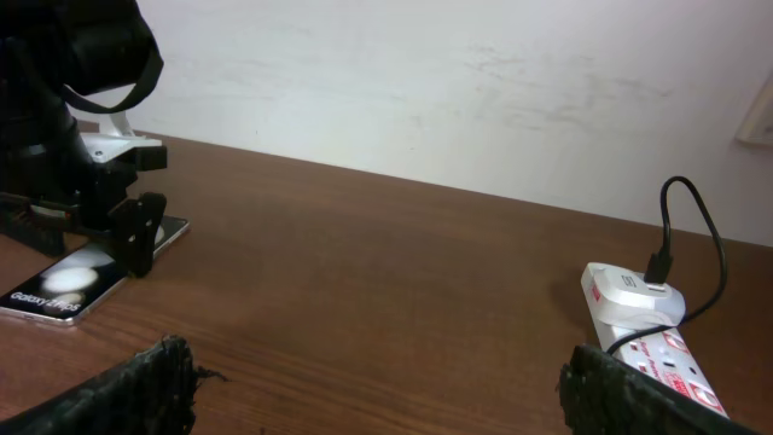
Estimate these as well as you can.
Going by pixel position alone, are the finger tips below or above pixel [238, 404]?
Above.
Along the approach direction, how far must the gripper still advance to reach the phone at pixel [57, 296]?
~197 mm.
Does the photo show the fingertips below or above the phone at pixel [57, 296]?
Below.
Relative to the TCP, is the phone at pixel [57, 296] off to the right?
No.
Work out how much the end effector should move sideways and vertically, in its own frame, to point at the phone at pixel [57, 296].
Left 278 mm, then down 128 mm.
